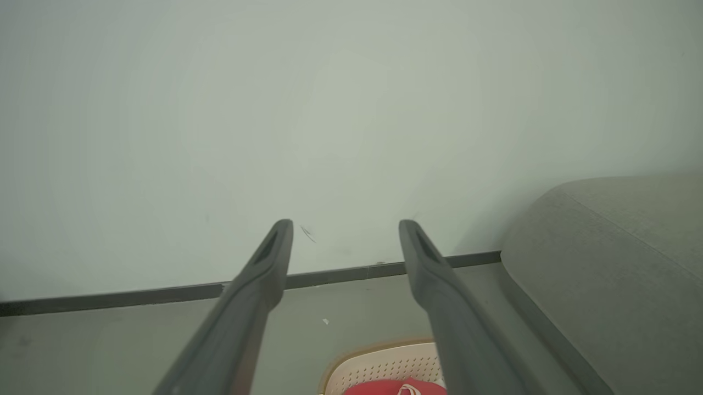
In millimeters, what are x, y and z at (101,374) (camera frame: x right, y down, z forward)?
(-440, 331, 441)

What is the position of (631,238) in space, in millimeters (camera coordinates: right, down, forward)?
(440, 79, 395)

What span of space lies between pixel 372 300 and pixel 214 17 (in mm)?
621

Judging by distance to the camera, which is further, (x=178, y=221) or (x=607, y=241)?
(x=178, y=221)

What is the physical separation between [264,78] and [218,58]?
69 millimetres

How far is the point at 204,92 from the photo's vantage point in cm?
41.2

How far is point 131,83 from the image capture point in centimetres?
38.6

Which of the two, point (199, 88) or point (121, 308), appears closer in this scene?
point (199, 88)

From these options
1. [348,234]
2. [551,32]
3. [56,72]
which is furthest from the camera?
[348,234]

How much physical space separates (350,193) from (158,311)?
483mm

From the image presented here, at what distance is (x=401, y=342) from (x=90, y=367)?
55.6cm

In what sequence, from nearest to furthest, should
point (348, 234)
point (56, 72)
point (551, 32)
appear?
point (56, 72) → point (551, 32) → point (348, 234)

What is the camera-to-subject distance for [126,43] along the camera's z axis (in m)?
0.359

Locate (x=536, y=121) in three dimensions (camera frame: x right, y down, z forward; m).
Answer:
(0.391, -0.141, 0.550)

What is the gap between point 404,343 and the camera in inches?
16.39

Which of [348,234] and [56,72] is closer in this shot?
[56,72]

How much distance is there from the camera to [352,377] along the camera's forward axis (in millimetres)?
409

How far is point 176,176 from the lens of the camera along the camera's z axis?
47.6cm

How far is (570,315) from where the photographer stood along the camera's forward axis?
0.460 meters

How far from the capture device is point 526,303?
0.585m

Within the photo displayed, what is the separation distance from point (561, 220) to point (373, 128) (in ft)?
1.300

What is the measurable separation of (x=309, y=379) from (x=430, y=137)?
50.8cm

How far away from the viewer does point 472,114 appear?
0.516m
